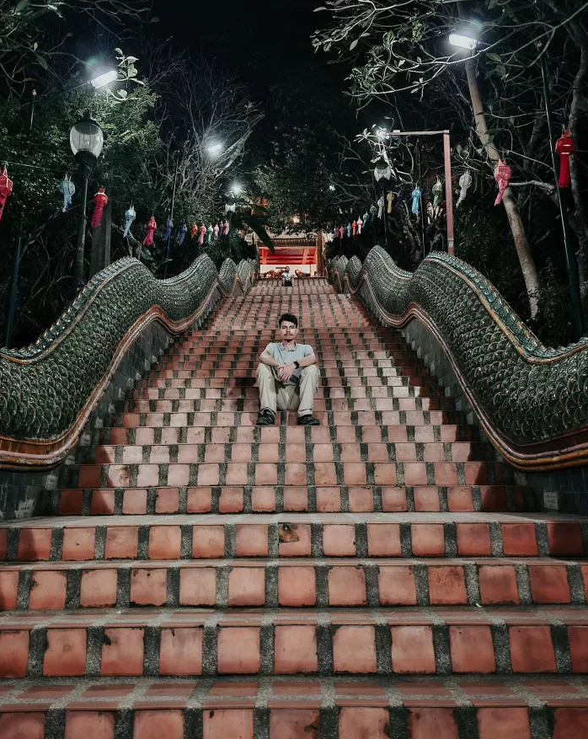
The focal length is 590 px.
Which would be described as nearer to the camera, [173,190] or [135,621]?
[135,621]

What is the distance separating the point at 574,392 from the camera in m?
3.36

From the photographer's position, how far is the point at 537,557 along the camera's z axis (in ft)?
10.4

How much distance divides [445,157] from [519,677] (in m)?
13.6

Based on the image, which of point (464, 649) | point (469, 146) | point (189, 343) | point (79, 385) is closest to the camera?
point (464, 649)

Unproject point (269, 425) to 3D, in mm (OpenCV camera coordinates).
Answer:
(-202, 466, 4883)

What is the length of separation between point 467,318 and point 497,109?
1005 centimetres

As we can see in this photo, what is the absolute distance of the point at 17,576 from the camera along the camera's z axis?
9.40 feet

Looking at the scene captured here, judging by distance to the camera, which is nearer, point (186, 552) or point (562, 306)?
point (186, 552)

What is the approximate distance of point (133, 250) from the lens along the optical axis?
50.9 feet

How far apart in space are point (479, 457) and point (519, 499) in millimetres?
774

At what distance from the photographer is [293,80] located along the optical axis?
23.9 metres

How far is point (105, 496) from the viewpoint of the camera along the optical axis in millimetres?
3927

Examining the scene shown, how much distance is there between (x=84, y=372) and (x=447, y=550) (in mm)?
3143

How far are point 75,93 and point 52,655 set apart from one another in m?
12.8

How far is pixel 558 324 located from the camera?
10.0 meters

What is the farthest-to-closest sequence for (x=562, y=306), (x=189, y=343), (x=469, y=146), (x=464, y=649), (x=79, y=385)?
(x=469, y=146) > (x=562, y=306) > (x=189, y=343) > (x=79, y=385) > (x=464, y=649)

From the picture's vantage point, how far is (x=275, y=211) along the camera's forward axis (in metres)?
26.2

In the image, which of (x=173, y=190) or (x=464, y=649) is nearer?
(x=464, y=649)

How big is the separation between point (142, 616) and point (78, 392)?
2368 mm

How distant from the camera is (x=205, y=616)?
267cm

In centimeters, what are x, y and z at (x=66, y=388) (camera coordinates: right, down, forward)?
(-172, 14, 438)

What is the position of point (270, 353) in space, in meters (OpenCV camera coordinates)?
(-0.22, -0.15, 5.38)
